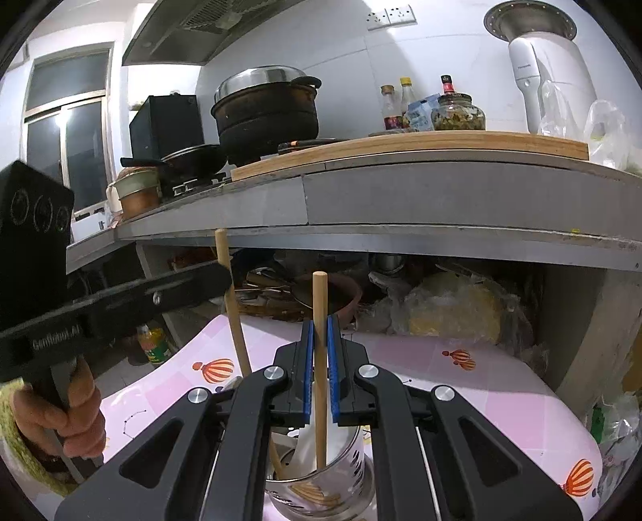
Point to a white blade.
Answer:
[307,445]

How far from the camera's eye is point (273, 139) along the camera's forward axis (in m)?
0.512

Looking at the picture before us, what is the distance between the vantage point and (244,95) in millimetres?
446

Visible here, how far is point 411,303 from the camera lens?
0.412 metres

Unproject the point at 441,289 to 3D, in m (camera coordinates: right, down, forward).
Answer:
(0.211, 0.041, 0.383)

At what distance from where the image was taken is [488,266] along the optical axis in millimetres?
441

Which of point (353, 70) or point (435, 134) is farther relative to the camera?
point (353, 70)

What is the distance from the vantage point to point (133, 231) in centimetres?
69.3

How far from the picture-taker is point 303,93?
492 mm

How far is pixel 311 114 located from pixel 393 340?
1.780 ft

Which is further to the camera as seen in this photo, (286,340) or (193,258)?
(193,258)

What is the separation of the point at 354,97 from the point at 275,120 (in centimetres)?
37.4

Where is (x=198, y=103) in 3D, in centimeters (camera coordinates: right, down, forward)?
(-67.9, -91.1, 105.4)

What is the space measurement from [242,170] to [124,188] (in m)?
0.888

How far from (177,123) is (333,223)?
1.251 meters

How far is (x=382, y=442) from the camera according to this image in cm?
5.1

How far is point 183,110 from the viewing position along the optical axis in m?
0.985

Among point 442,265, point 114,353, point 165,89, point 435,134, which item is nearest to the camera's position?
point 435,134
